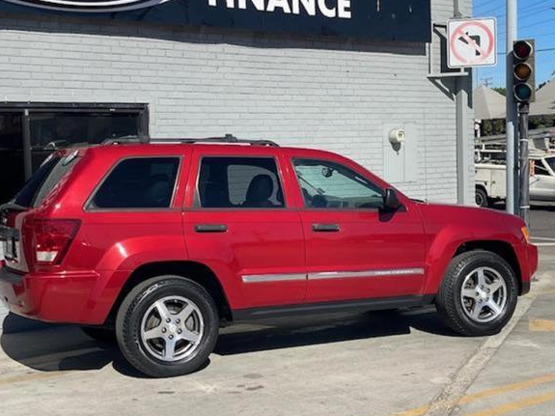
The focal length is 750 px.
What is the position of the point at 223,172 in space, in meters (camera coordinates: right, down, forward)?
(-0.46, -0.31, 6.40)

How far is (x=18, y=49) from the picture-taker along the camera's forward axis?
7981mm

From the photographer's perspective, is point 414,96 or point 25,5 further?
point 414,96

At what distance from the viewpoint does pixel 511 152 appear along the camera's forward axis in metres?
10.7

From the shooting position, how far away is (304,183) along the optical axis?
6707 millimetres

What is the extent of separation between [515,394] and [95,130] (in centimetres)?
535

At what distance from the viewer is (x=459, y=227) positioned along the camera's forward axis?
7.06 metres

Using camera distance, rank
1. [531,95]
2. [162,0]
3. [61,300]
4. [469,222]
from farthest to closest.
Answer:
[531,95], [162,0], [469,222], [61,300]

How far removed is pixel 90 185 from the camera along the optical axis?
581 cm

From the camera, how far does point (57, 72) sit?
27.0 feet

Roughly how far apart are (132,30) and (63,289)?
407cm

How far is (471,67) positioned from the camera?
10.9m

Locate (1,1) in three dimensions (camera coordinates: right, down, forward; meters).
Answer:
(-2.83, -2.12, 7.70)

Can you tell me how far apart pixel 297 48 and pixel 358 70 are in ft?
3.38

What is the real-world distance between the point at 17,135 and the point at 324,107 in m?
4.07

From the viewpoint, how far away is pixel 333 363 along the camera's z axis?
21.2 ft

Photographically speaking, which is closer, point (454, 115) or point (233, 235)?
point (233, 235)

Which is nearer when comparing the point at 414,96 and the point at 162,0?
the point at 162,0

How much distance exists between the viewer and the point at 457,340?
23.6 feet

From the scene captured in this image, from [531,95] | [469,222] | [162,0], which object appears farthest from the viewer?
[531,95]

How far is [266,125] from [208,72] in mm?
1037

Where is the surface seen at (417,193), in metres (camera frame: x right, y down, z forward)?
(2.08, -0.22, 11.09)

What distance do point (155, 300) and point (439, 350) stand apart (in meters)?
2.65
